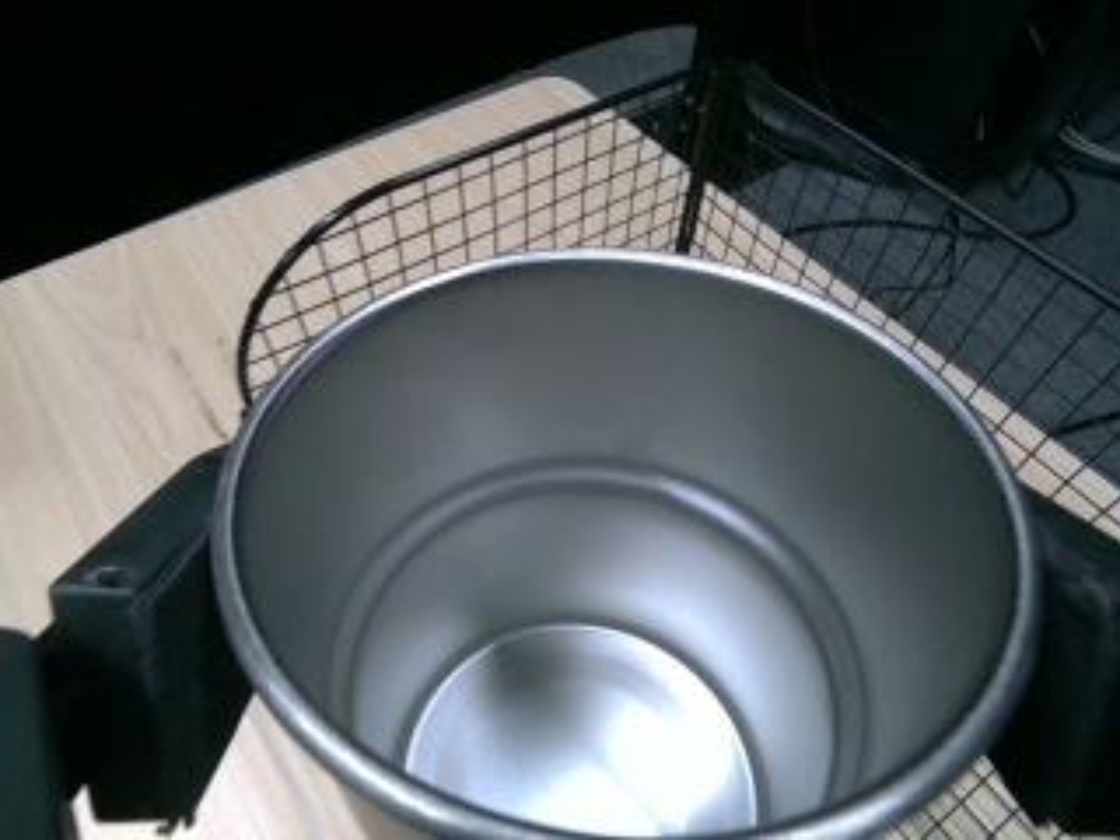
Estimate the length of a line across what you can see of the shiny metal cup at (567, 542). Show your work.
True size ≈ 6.9 cm
Edge pixels: (215, 542), (1027, 542)
Apparent size = 1027 - 215 = 812 px
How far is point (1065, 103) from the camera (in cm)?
138.8
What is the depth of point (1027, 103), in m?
1.390
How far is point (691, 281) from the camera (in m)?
0.090
